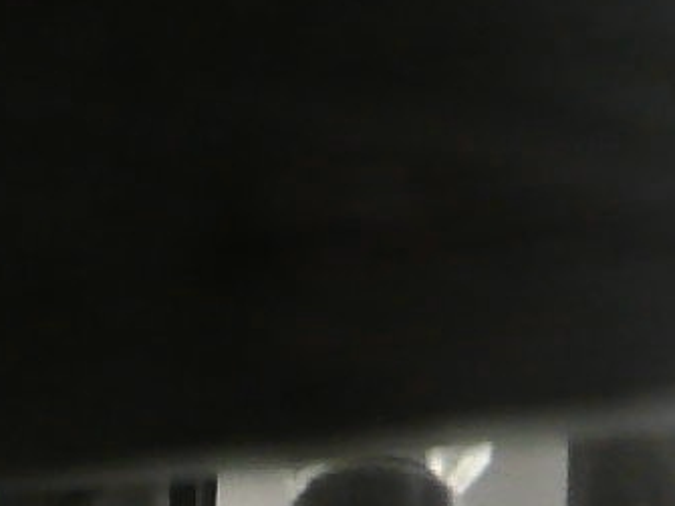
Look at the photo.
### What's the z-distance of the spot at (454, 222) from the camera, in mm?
181 millimetres

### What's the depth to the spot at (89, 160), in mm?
176 millimetres

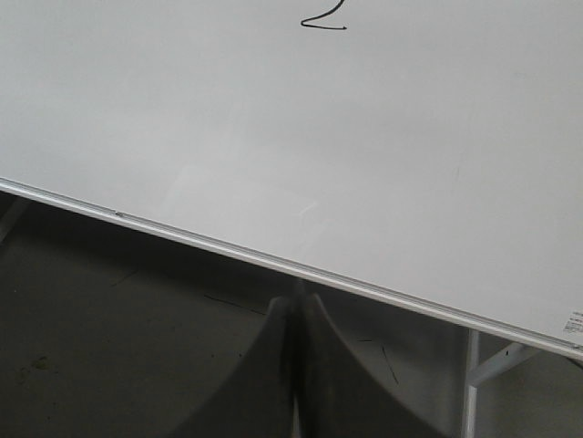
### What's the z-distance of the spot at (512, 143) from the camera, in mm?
401 millimetres

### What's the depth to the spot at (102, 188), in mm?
524 millimetres

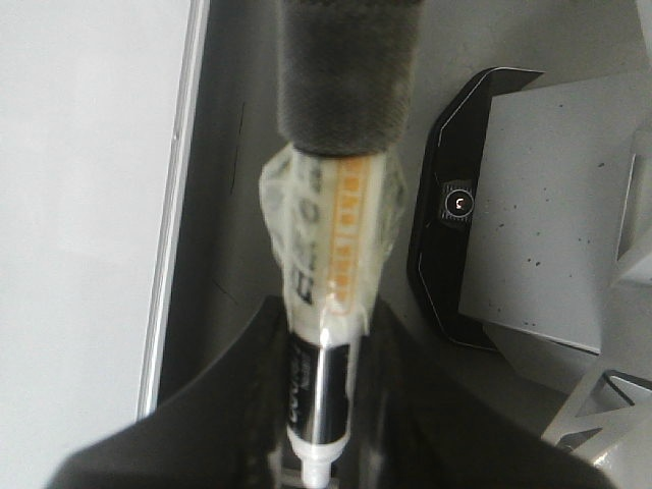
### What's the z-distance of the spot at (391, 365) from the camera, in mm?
88 millimetres

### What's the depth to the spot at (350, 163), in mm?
81 millimetres

